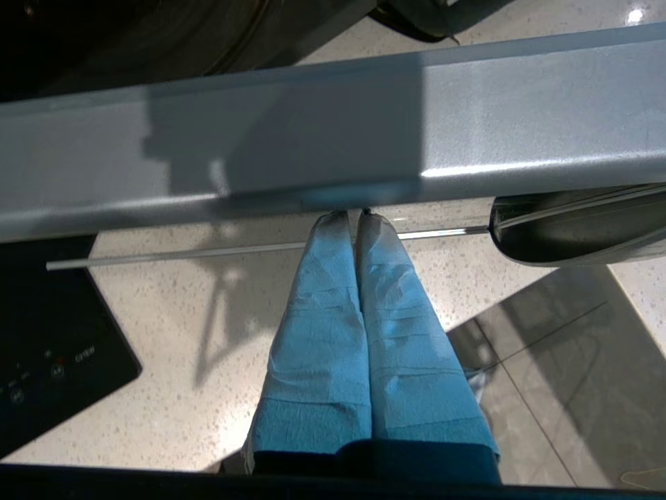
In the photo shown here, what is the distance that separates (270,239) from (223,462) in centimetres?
20.1

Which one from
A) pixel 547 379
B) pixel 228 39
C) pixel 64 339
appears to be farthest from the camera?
pixel 547 379

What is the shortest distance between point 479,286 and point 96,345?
0.338m

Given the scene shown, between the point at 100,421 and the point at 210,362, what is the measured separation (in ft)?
0.395

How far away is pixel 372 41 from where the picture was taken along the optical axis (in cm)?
38.1

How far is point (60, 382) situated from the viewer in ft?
1.291

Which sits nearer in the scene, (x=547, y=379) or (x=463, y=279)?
(x=463, y=279)

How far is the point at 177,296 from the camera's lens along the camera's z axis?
388 millimetres

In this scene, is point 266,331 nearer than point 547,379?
Yes

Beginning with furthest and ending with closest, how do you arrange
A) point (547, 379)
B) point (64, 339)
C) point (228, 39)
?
point (547, 379) > point (64, 339) > point (228, 39)

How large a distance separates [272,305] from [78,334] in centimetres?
18.1

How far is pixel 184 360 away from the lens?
38.9 cm

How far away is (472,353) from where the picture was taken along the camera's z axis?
3.869ft

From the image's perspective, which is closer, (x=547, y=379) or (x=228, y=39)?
(x=228, y=39)

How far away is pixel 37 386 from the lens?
39.5 cm

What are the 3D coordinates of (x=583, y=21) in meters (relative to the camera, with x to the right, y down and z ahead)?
(0.203, -0.185, 0.373)

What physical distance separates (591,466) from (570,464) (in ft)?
0.166

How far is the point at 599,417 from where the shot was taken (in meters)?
1.159

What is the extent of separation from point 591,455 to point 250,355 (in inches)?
45.51

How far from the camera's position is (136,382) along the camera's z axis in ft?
1.287

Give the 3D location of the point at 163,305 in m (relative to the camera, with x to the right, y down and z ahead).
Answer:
(-0.151, 0.049, 0.390)

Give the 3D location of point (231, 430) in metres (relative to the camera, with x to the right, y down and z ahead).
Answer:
(-0.089, 0.157, 0.385)

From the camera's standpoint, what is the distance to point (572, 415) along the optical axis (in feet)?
3.831
